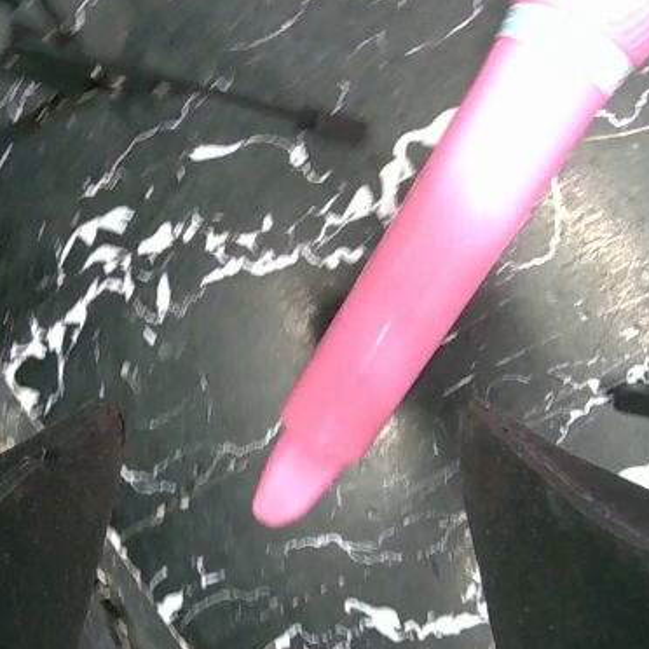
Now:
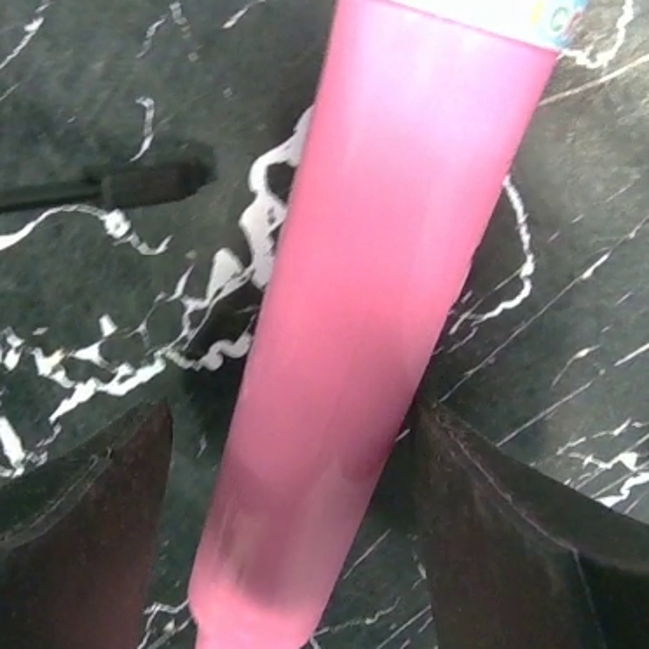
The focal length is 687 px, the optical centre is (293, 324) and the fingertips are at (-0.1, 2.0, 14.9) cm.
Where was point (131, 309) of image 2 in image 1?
[287, 215]
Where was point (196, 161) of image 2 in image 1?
[365, 127]
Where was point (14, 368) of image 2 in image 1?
[188, 242]
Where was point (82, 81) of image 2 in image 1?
[306, 64]
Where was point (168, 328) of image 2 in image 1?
[309, 234]
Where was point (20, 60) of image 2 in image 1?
[270, 42]
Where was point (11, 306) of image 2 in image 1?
[203, 196]
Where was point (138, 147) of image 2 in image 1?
[330, 111]
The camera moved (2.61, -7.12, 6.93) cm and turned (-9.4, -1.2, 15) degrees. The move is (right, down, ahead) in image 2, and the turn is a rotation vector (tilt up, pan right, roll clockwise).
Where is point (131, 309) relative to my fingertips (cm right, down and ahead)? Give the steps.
Same point in image 1: (287, 215)
Lens distortion: small
Corrected for the turn = (287, 215) rotated by (9.4, 1.2, -15) degrees = (257, 100)
Disparity in y = 100 - 309 = -209 px
Pixels from centre = 100 - 324 = -224 px
Depth = (focal length · move down - pixels from centre · move ahead) / disparity = (687 · (-7.12) - (-224) · 6.93) / (-209) = (-4891.44 - (-1552.32)) / (-209) = -3339.12 / (-209) = 16.0 cm
Right of the camera = (x - centre x) · depth / focal length = (131 - 293) · 16.0 / 687 = -3.8 cm
Down from the camera = (y - centre y) · depth / focal length = (309 - 324) · 16.0 / 687 = -0.3 cm
Offset = (right, down, depth) - fingertips = (-3.8, -0.3, 16.0) - (-0.1, 2.0, 14.9) = (-3.7, -2.3, 1.1) cm
Between the fingers? no
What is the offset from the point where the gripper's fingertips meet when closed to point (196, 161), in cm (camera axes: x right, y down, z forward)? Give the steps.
Same point in image 1: (365, 127)
Lens distortion: small
Corrected for the turn = (365, 127) rotated by (9.4, 1.2, -15) degrees = (312, -16)
Disparity in y = -16 - 161 = -177 px
Pixels from centre = -16 - 324 = -340 px
Depth = (focal length · move down - pixels from centre · move ahead) / disparity = (687 · (-7.12) - (-340) · 6.93) / (-177) = (-4891.44 - (-2356.2)) / (-177) = -2535.24 / (-177) = 14.3 cm
Right of the camera = (x - centre x) · depth / focal length = (196 - 293) · 14.3 / 687 = -2.0 cm
Down from the camera = (y - centre y) · depth / focal length = (161 - 324) · 14.3 / 687 = -3.4 cm
Offset = (right, down, depth) - fingertips = (-2.0, -3.4, 14.3) - (-0.1, 2.0, 14.9) = (-1.9, -5.4, -0.6) cm
Between the fingers? no
